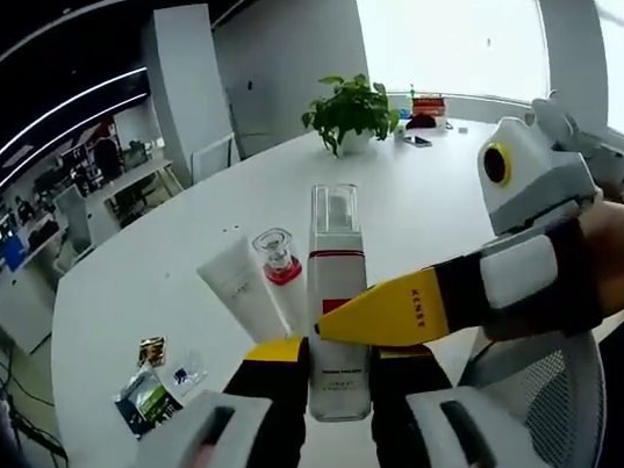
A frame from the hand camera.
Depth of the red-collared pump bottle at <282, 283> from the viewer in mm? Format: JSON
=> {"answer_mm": 271}
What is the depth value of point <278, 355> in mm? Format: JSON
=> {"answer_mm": 90}
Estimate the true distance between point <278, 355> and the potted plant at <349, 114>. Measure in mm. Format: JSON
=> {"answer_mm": 912}
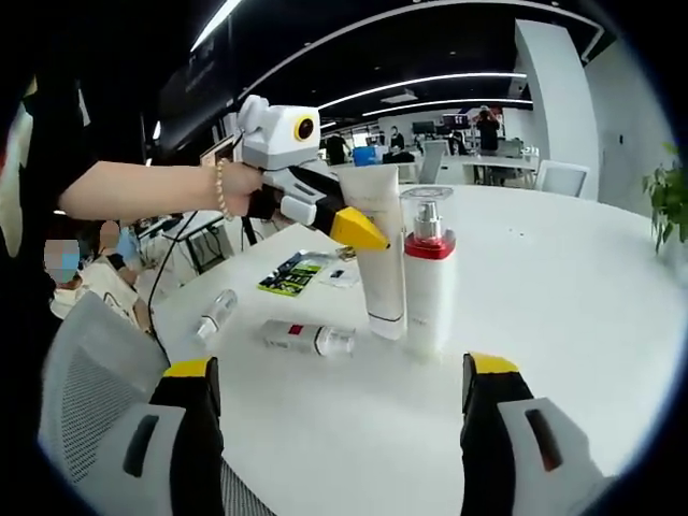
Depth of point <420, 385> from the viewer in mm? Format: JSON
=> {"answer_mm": 186}
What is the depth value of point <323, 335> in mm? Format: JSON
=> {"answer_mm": 241}
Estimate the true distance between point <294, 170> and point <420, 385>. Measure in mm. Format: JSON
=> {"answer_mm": 254}
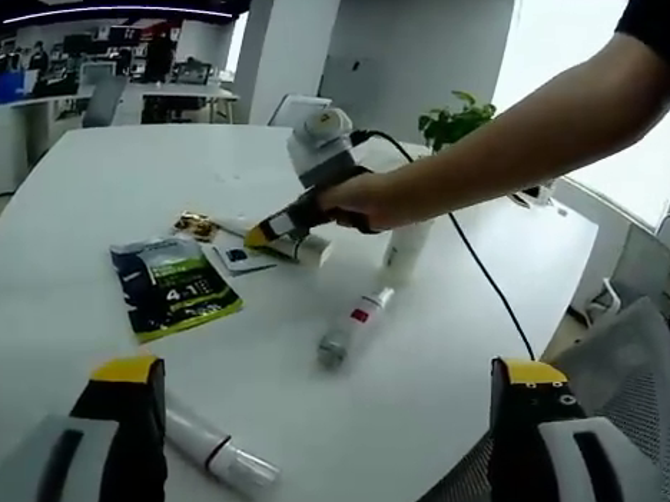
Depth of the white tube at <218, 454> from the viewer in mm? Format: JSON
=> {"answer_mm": 146}
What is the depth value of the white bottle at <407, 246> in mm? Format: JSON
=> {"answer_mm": 378}
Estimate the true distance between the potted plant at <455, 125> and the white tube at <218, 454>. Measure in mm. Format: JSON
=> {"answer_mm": 1127}
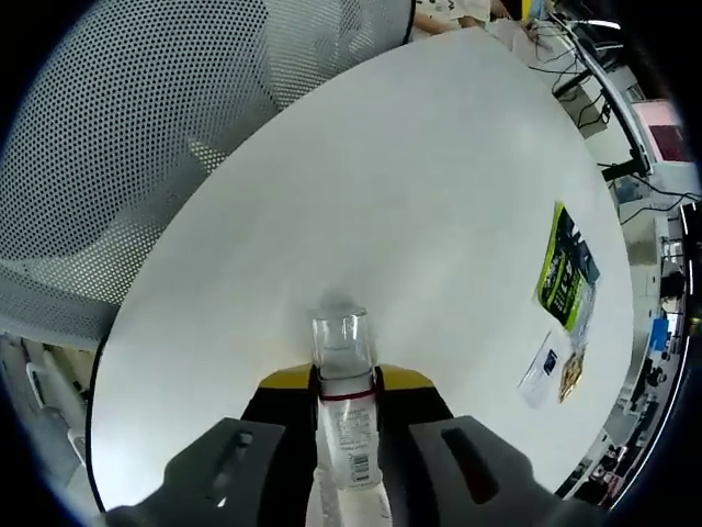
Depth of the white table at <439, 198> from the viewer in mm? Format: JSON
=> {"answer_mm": 140}
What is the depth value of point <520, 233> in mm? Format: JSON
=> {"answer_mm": 150}
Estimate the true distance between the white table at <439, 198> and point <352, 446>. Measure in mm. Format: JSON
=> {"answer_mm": 156}
